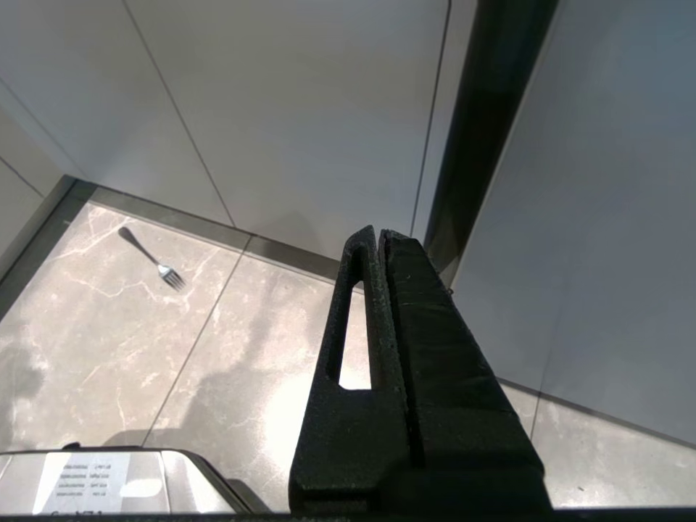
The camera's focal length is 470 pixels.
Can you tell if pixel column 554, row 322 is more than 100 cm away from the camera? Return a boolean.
False
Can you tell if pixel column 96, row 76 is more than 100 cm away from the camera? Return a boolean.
False
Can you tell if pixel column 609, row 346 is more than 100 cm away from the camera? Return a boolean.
False
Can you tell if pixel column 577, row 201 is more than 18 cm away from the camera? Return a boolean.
True
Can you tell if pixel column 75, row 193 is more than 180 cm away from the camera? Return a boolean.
False
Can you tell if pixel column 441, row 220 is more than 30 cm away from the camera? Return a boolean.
True
